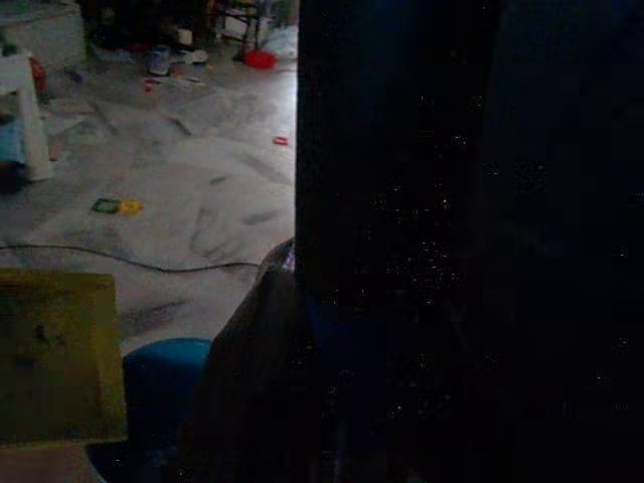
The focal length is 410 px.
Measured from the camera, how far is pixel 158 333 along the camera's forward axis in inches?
37.77

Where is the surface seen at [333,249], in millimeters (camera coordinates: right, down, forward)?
(2, 2, 68)

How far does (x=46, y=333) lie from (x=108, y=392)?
12.5 centimetres

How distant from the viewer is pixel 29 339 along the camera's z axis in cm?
59.3

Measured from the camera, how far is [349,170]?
61mm

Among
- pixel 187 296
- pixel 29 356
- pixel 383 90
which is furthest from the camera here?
pixel 187 296

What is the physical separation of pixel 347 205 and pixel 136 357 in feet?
2.394

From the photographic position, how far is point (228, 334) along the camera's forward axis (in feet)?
0.228

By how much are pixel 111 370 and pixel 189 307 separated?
0.415 meters

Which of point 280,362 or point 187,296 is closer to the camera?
point 280,362

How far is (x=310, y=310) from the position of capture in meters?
0.070

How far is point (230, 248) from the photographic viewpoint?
49.21 inches

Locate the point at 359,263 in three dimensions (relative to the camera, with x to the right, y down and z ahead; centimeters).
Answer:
(0.6, 0.4, 6.8)

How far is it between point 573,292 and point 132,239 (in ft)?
4.151

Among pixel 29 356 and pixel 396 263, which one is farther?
pixel 29 356

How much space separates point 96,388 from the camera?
61.3cm

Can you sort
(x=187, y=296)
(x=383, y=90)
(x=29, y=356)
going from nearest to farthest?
(x=383, y=90)
(x=29, y=356)
(x=187, y=296)

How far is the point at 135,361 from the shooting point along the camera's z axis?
690 mm

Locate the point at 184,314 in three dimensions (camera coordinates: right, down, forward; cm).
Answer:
(-33.7, 19.0, 101.7)

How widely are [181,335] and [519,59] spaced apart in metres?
1.010

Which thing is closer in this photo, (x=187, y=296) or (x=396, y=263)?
(x=396, y=263)

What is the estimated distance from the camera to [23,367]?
0.576m

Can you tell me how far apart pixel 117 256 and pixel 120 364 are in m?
0.573
